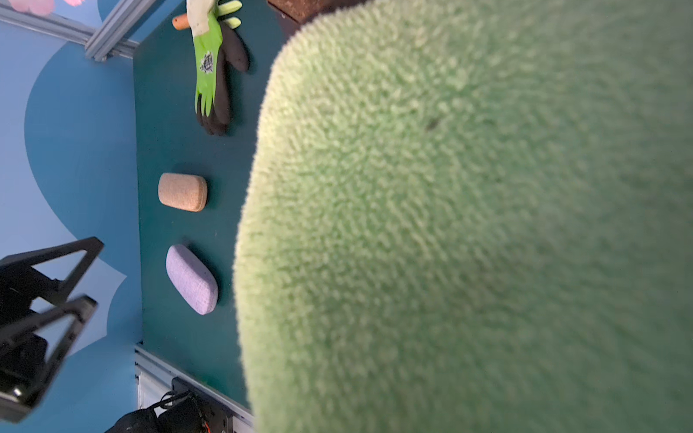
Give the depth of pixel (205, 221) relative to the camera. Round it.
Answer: approx. 21 inches
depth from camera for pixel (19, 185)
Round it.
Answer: approx. 23 inches
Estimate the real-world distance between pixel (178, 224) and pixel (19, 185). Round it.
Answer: approx. 14 inches
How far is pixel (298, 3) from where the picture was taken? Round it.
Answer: approx. 12 inches
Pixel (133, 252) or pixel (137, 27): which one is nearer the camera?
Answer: pixel (137, 27)
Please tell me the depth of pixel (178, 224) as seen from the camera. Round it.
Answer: approx. 24 inches
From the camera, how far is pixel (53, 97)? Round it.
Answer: approx. 24 inches
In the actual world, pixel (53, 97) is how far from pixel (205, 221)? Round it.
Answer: approx. 20 inches
